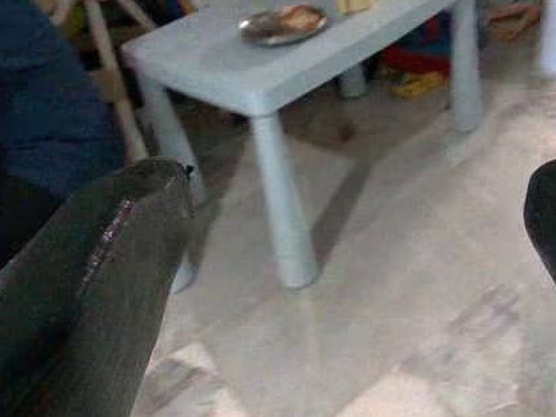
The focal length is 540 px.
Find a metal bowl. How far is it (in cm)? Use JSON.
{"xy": [292, 23], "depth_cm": 108.9}
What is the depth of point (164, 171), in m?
0.087
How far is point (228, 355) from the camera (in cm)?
99.0
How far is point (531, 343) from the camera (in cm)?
94.5
